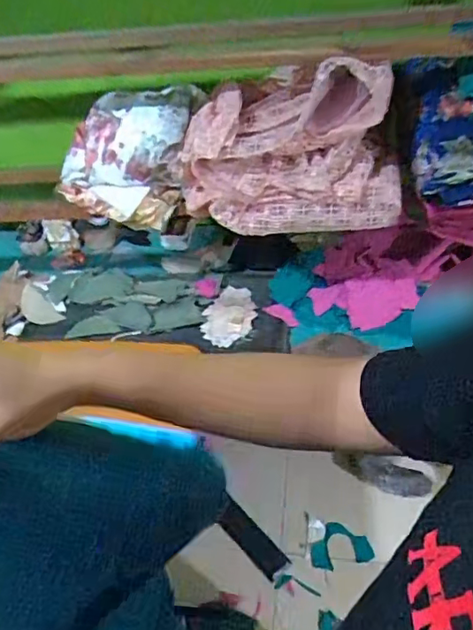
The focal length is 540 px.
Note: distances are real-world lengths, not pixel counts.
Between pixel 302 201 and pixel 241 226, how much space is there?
0.107 m

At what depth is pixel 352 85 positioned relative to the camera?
2.379 ft

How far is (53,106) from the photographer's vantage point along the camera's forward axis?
1.055 meters

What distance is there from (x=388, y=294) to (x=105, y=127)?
0.583 meters

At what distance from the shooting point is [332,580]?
1.287 meters

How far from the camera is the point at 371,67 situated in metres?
0.709

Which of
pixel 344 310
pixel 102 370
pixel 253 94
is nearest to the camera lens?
pixel 102 370

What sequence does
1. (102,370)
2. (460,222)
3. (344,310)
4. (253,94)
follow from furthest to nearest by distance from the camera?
1. (344,310)
2. (253,94)
3. (460,222)
4. (102,370)

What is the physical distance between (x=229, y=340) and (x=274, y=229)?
254 mm

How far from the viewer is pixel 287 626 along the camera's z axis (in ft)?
4.057

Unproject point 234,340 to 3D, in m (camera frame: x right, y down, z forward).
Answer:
(-0.003, 0.047, 1.002)

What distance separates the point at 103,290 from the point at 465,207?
71.3 centimetres

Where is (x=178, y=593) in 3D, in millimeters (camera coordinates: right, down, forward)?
(-136, 648, 1254)

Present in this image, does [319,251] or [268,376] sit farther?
[319,251]

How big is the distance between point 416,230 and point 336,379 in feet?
2.414

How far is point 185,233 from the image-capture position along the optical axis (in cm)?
123.0

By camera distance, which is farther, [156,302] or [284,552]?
[284,552]

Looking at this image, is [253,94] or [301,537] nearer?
[253,94]

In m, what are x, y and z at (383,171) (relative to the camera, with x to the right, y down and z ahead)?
(0.220, -0.215, 0.820)

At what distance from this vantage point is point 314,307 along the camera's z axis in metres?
1.051

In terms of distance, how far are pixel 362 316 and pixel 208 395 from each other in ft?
2.231

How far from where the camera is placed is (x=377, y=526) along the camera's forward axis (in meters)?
1.326

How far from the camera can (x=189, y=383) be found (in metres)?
0.397
